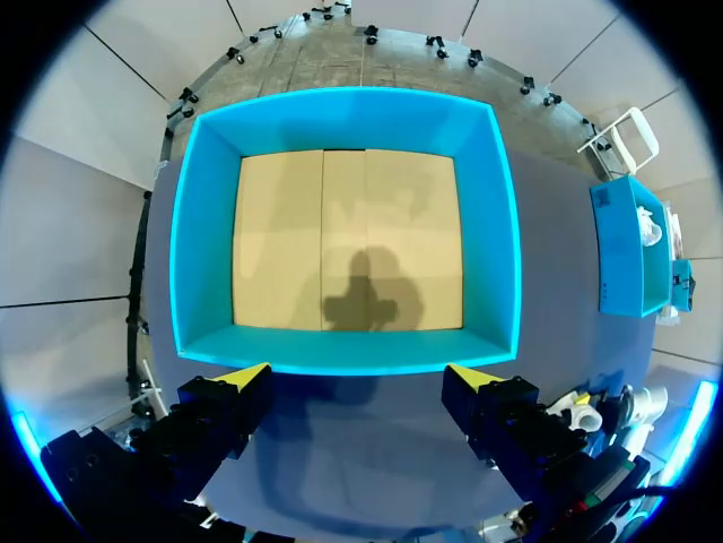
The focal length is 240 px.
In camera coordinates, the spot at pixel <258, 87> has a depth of 112.8 cm.
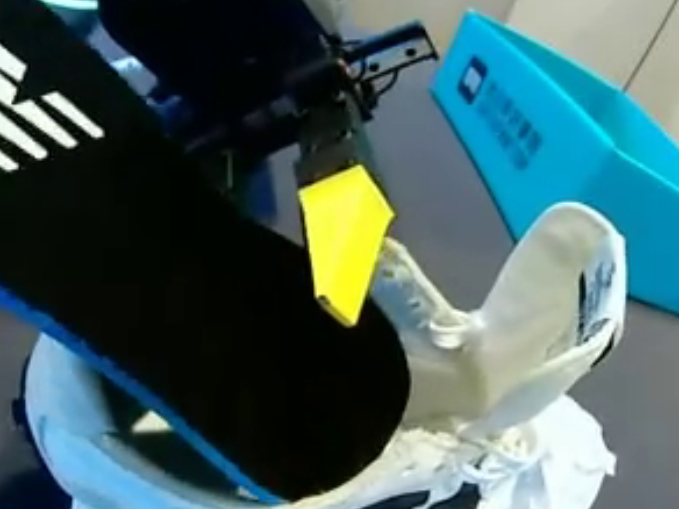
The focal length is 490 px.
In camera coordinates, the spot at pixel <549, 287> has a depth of 15.8 cm.
